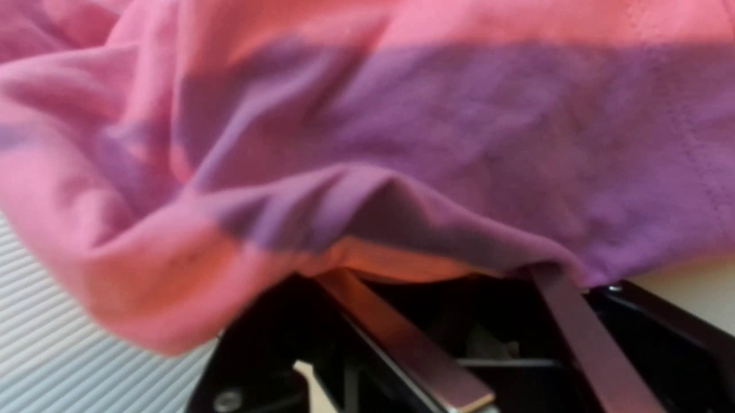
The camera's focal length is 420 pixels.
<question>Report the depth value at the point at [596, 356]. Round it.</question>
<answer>9 centimeters.</answer>
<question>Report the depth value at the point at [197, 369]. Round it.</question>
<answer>24 centimeters.</answer>
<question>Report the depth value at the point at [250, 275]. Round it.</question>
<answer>10 centimeters.</answer>
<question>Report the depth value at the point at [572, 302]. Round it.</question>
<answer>10 centimeters.</answer>
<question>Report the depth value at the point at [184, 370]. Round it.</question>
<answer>24 centimeters.</answer>
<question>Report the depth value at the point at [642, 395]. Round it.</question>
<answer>7 centimeters.</answer>
